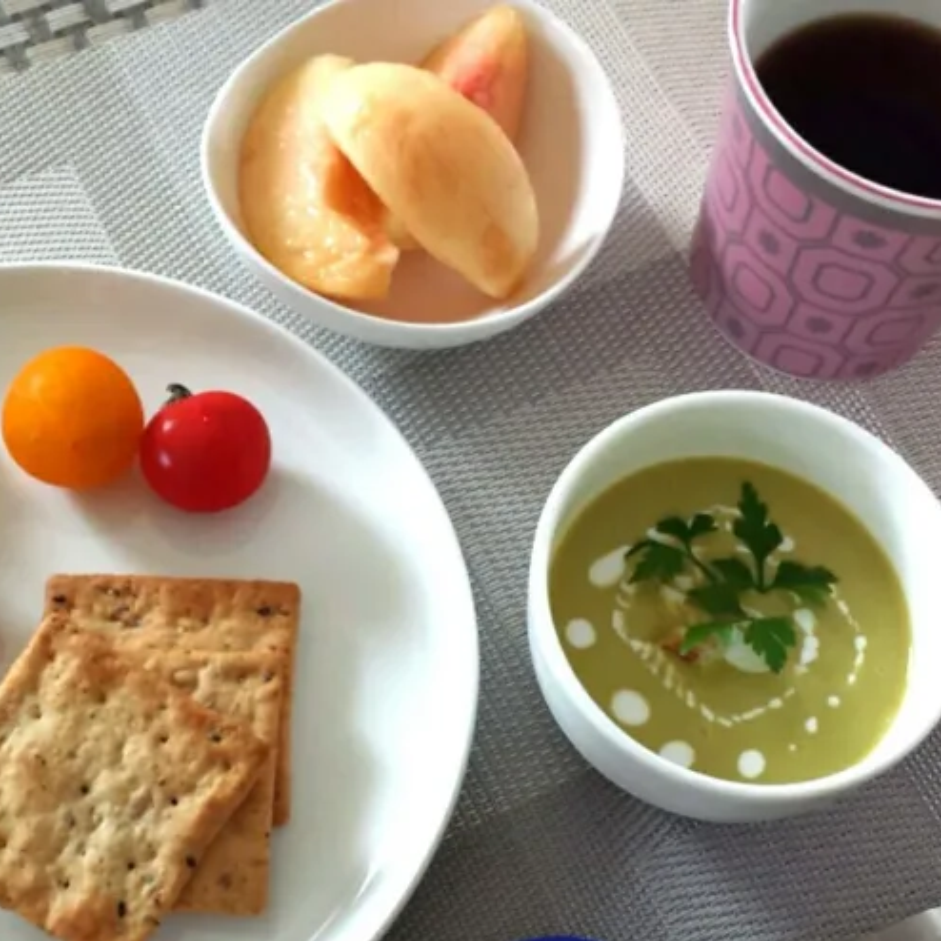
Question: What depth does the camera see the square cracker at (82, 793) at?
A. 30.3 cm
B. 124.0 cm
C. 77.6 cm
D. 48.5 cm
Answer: D

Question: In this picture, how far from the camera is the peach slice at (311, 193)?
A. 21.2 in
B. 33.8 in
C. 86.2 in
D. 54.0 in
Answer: A

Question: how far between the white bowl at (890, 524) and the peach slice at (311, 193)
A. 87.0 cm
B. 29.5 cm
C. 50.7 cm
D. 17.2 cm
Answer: D

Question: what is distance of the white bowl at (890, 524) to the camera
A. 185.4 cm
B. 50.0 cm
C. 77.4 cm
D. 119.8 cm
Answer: B

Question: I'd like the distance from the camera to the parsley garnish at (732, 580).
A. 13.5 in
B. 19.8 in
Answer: B

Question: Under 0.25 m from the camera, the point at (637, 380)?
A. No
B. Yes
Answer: A

